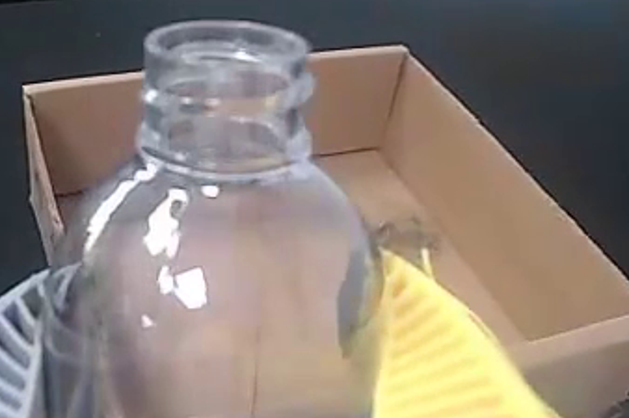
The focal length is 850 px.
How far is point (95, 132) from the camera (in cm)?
31.8
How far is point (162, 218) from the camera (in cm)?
9.9
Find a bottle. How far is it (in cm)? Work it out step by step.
Position in the image: (213, 324)
Edges: (47, 307), (374, 307)
Size in pixels = 374 - 47 = 327 px
Real size ≈ 4.0 cm
Distance = focal length × real size / size in pixels = 850 × 4.0 / 327 = 10.4 cm
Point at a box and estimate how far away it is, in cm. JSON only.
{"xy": [406, 151], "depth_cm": 35.8}
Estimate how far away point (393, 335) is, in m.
0.108
